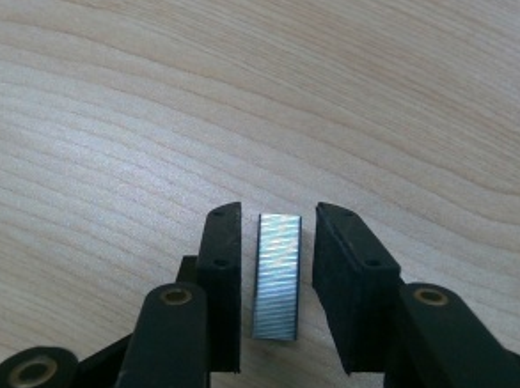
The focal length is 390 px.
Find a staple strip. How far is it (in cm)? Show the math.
Location: (277, 277)
Endpoints: (274, 339), (280, 215)
Apparent span = sqrt((280 - 274)^2 + (339 - 215)^2) = 124 px
Real span: about 3.4 cm
Distance from the camera = focal length * real span / apparent span = 390 * 3.4 / 124 = 10.7 cm
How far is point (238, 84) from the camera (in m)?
0.14
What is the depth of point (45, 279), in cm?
12.0
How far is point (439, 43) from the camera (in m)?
0.14
